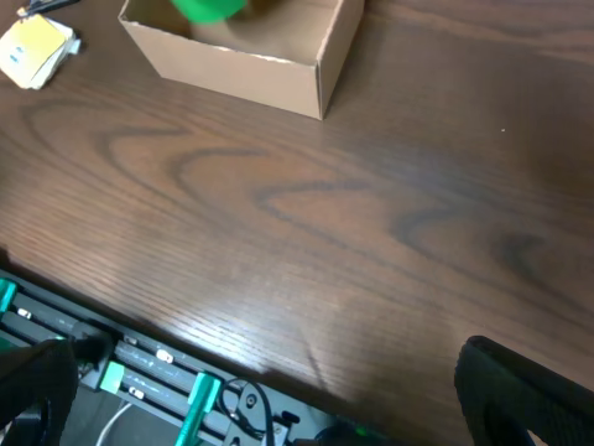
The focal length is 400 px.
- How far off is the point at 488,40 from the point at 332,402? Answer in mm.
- Roughly 381 millimeters
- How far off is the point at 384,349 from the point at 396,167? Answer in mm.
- Roughly 169 millimeters
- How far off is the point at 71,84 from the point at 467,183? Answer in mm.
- Roughly 448 millimeters
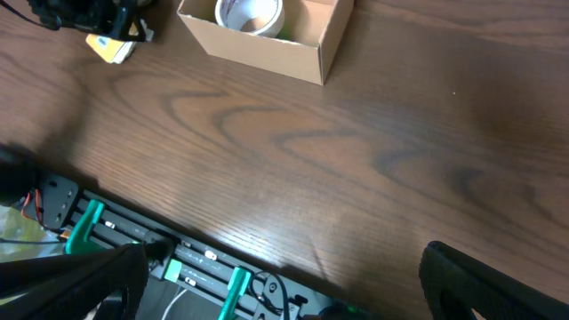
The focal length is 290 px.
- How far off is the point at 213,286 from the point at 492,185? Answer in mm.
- Roughly 363 millimeters
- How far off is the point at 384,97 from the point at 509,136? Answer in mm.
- Roughly 158 millimeters
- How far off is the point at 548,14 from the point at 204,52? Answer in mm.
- Roughly 483 millimeters
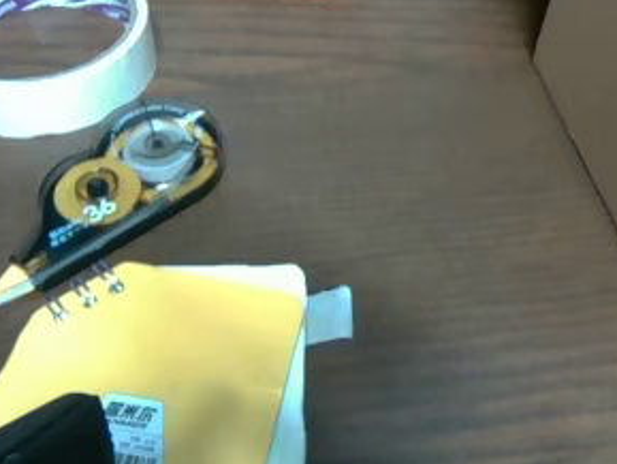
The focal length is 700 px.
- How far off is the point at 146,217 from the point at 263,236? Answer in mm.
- Roughly 42 millimeters
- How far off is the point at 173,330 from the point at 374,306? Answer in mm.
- Roughly 67 millimeters
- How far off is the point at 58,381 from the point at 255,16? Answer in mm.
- Roughly 204 millimeters
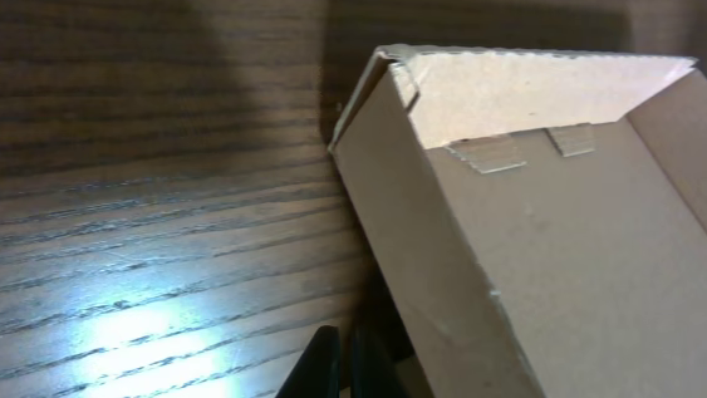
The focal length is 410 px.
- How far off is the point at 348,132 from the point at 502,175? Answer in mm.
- Roughly 76 millimeters
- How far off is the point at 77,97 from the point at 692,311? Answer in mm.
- Roughly 250 millimeters
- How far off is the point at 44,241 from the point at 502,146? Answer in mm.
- Roughly 167 millimeters
